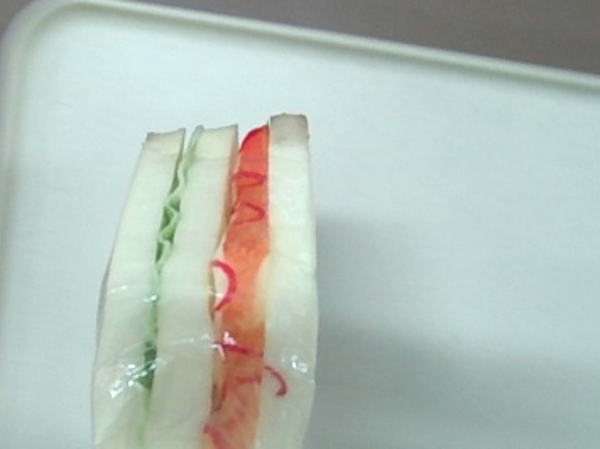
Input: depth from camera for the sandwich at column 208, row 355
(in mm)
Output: 129
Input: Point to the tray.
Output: column 512, row 338
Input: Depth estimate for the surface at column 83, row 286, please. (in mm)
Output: 318
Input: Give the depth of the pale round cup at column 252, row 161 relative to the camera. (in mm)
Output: Not in the image
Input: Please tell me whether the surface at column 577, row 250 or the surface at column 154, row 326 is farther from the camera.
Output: surface at column 577, row 250
